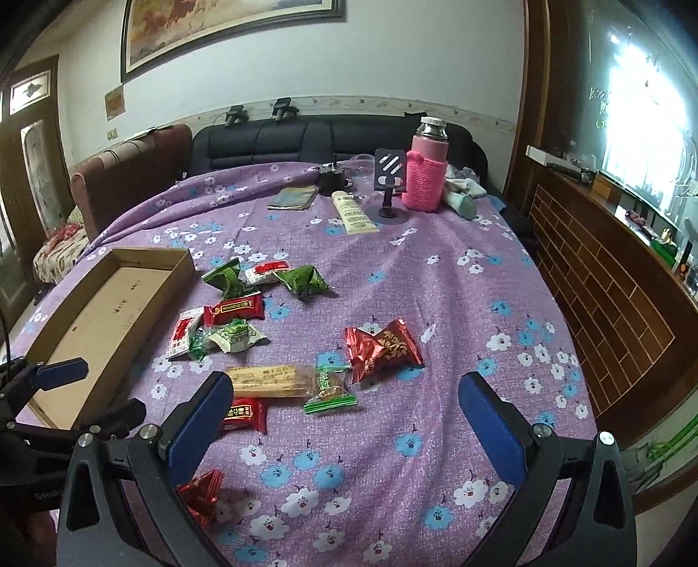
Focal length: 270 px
Query: Determine whether the spot at pixel column 439, row 274 is positioned farther from the camera than the pink knitted sleeve seen at column 426, row 175. Reply YES or NO.
Result: NO
Query: How far from the pink knitted sleeve seen at column 426, row 175 is the spot at pixel column 220, row 115? Tell me briefly.
Result: Around 173.4 cm.
Query: whats closer to the camera the spot at pixel column 565, row 323 or the spot at pixel column 319, row 223
Tell me briefly.
Result: The spot at pixel column 565, row 323 is closer to the camera.
Query: How far would I have to move to get from the spot at pixel column 143, row 318 to the spot at pixel column 319, row 223 in a straight line? Tell me briefly.
Result: The distance is about 30.6 cm.
